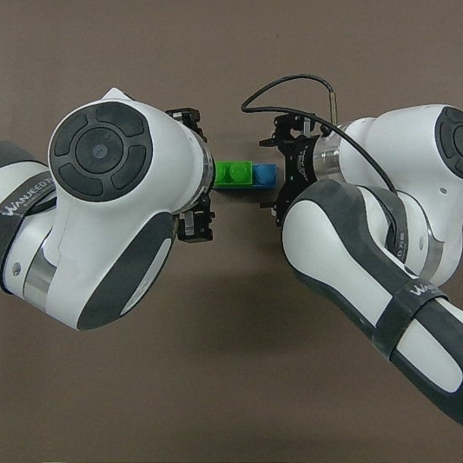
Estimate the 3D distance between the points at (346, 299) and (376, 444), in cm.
43.7
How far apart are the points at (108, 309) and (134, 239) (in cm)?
5.6
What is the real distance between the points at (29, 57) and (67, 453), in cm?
56.1
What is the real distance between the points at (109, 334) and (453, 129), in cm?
56.3
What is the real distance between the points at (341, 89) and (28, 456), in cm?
67.1
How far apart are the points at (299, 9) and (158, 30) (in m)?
0.21
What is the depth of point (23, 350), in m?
0.82
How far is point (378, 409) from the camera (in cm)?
81.7
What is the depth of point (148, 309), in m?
0.84
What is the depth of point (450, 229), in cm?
55.0
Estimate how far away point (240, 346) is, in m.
0.83
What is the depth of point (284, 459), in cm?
81.3
